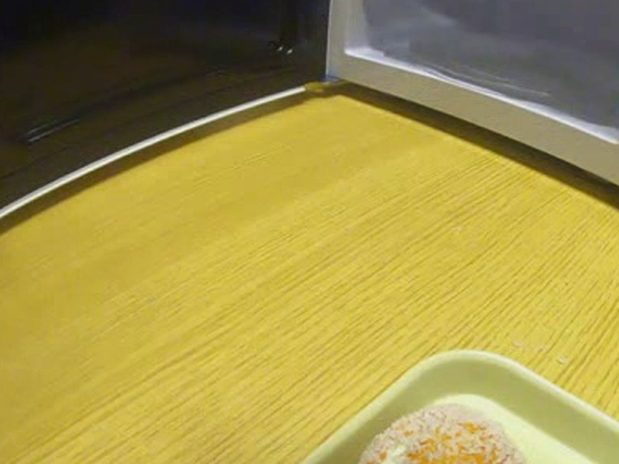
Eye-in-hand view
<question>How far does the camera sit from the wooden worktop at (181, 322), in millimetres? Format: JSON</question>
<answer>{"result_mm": 232}</answer>
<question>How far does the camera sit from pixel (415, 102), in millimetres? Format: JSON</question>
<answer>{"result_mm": 406}</answer>
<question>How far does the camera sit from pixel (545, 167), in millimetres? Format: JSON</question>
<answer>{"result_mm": 359}</answer>
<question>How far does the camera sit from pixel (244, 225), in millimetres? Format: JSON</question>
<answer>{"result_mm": 294}</answer>
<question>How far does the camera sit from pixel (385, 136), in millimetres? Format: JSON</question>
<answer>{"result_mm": 388}</answer>
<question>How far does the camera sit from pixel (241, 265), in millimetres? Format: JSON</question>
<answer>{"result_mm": 264}</answer>
